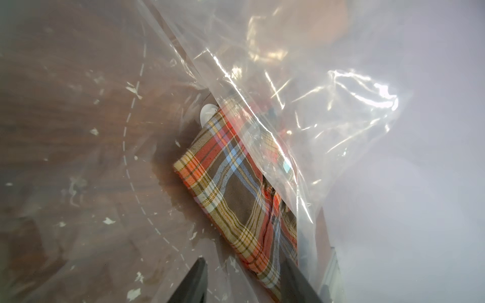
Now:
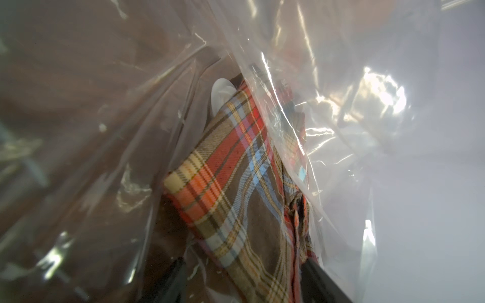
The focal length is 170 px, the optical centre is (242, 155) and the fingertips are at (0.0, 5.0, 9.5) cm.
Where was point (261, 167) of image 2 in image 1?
[238, 159]
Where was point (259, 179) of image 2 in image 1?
[236, 167]
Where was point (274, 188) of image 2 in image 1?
[250, 174]
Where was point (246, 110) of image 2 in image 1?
[221, 124]
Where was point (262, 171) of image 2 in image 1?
[238, 162]
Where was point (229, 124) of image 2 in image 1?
[209, 134]
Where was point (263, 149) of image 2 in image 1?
[238, 147]
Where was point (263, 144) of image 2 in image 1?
[238, 144]
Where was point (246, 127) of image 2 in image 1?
[222, 135]
